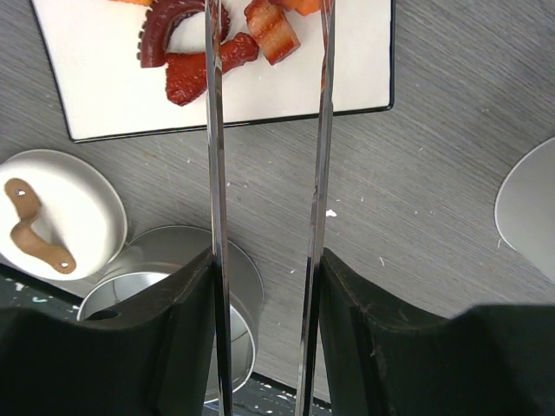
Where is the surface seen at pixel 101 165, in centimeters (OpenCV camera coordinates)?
(-13.2, -3.5, 26.1)

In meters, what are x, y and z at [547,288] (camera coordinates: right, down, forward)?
(0.240, 0.067, 0.295)

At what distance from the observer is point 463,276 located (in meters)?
0.29

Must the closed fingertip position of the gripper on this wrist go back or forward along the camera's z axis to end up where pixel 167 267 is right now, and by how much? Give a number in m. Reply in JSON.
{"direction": "forward", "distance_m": 0.079}

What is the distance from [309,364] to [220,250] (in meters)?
0.06

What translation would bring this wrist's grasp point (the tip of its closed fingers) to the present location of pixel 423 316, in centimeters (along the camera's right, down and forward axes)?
(3.5, 0.5, -7.7)

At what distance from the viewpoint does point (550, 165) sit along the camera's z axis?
0.776 feet

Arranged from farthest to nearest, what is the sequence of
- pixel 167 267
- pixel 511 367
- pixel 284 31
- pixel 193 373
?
pixel 167 267 > pixel 284 31 > pixel 193 373 > pixel 511 367

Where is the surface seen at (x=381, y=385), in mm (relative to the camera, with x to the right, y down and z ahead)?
(20, 31, 61)

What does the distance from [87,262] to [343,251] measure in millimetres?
210

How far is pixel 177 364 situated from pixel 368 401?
0.140ft

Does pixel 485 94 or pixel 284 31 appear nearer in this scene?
pixel 284 31

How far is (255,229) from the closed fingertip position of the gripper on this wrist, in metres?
0.13

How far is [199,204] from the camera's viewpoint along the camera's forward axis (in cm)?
27.2

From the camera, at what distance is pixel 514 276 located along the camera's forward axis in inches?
11.44

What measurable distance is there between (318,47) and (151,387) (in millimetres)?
203

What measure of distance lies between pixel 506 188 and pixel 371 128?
115 millimetres

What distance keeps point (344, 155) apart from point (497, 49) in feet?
0.38

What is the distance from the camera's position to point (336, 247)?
0.28 meters

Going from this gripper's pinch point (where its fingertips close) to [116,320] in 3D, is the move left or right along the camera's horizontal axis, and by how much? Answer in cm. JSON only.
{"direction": "left", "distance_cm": 2.8}

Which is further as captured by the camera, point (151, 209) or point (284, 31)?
point (151, 209)

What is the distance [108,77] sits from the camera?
21.7 cm

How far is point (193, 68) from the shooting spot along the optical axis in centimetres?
20.3

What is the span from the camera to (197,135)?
0.25 m

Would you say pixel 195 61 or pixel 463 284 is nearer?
pixel 195 61

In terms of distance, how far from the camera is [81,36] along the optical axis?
0.21 m

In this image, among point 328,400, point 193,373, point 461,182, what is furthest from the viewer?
point 328,400
